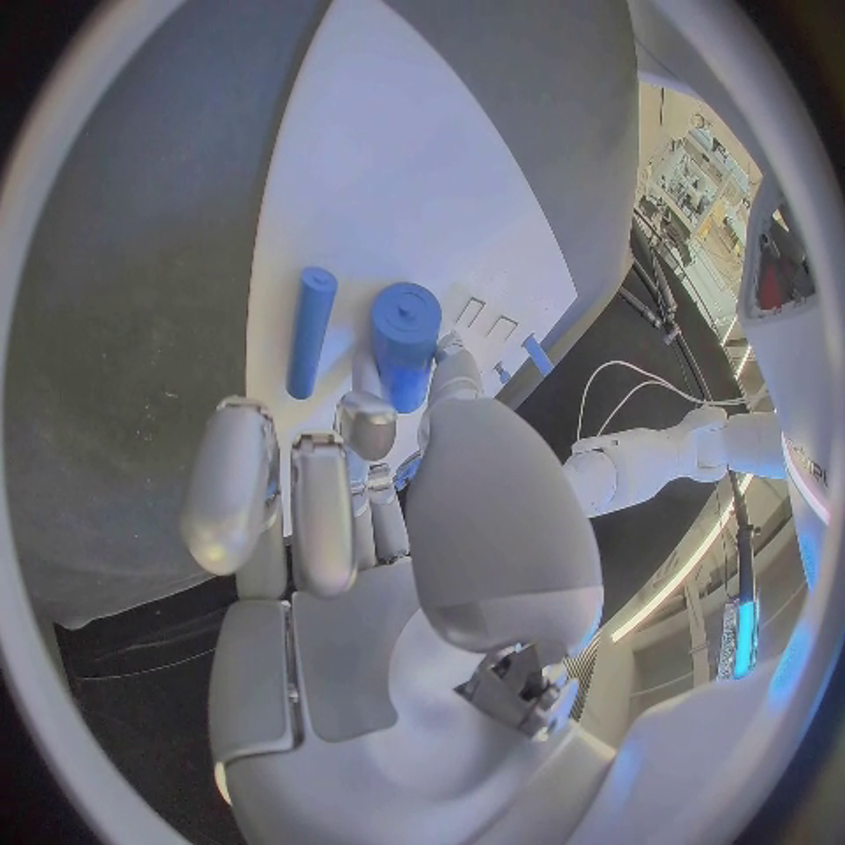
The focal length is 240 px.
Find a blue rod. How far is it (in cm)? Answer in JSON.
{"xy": [310, 328], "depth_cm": 8.1}
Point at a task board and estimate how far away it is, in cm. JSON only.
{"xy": [442, 159], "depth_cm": 7.4}
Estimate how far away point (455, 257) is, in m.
0.12
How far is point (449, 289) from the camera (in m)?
0.13
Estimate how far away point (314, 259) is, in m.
0.08
